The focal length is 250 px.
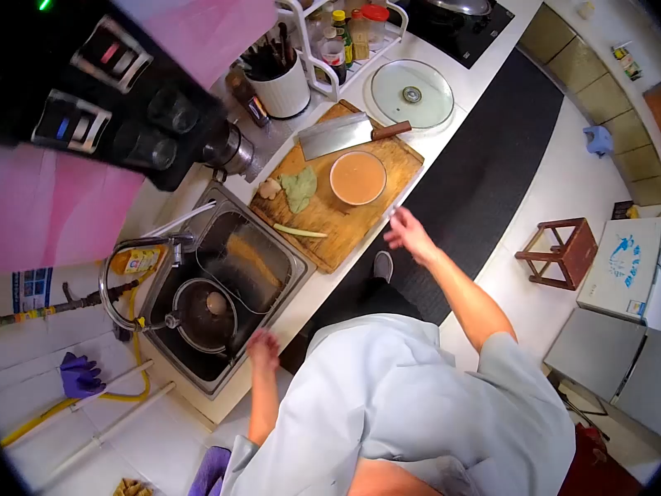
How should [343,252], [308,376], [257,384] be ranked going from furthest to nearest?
[343,252] > [257,384] > [308,376]

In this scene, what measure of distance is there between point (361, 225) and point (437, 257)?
240 millimetres

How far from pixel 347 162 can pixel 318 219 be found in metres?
0.174

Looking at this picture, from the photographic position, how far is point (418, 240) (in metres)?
0.522

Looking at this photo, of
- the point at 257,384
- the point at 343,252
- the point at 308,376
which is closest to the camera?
the point at 308,376

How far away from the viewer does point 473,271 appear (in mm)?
1429

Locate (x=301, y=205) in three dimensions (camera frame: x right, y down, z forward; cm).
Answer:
(-7.8, -11.3, 67.3)

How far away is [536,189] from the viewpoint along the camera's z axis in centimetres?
129.3

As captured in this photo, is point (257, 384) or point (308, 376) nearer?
point (308, 376)

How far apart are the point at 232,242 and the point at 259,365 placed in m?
0.423

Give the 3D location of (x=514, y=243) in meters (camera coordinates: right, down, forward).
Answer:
(1.224, -0.027, 1.367)

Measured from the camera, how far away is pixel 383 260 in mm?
1453

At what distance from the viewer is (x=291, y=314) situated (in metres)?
0.718

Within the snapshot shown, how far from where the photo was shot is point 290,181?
67.7 cm

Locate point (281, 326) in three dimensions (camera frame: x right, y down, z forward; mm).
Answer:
(-145, 233, 717)

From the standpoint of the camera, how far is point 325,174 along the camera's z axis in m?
0.680

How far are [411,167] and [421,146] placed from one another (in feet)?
0.289

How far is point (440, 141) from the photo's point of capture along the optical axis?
0.687 metres

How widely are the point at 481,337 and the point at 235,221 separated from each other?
2.664ft

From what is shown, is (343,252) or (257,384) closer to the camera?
(257,384)

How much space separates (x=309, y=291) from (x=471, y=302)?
1.445 feet

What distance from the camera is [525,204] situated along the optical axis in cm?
132.8
